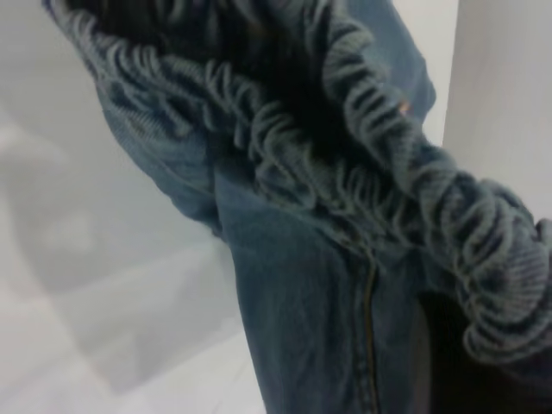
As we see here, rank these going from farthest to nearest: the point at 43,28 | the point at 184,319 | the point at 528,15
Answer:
the point at 528,15 > the point at 184,319 > the point at 43,28

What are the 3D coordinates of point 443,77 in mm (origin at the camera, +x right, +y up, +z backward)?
(162, 137, -534)

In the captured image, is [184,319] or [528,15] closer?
[184,319]

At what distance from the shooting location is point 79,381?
296 millimetres

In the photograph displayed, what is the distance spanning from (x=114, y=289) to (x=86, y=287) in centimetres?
1.8

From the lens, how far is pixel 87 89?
8.86 inches

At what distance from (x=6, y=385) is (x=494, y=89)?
0.548m

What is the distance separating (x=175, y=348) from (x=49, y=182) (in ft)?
0.528

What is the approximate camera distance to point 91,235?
0.858 ft

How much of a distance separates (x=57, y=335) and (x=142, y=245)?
61 mm

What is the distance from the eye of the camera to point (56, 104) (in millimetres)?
218

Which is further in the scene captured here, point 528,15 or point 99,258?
point 528,15

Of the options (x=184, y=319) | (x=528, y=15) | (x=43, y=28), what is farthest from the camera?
(x=528, y=15)

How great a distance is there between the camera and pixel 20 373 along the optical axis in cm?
26.4

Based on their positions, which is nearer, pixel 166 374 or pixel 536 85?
pixel 166 374

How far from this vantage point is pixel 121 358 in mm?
314

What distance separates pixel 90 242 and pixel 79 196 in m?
0.028

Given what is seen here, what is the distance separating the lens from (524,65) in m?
0.558

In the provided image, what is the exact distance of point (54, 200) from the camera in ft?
0.778

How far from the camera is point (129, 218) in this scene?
10.83 inches

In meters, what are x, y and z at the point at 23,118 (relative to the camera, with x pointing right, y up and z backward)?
(-0.102, 0.037, -0.211)

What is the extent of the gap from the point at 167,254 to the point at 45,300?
73mm

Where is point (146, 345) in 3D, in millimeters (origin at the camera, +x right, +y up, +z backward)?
(-84, -82, -327)
